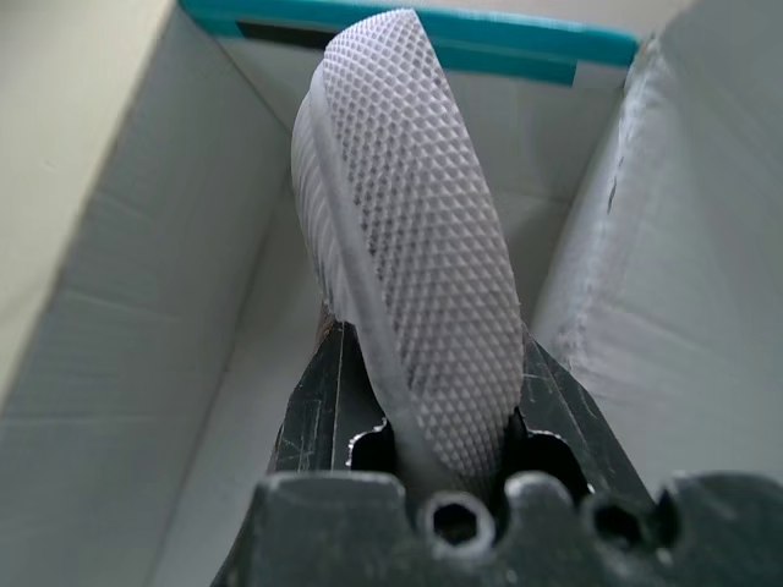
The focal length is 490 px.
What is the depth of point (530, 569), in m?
0.043
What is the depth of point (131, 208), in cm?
17.4
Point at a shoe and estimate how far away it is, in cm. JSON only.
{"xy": [400, 226], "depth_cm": 6.0}
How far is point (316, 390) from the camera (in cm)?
6.4
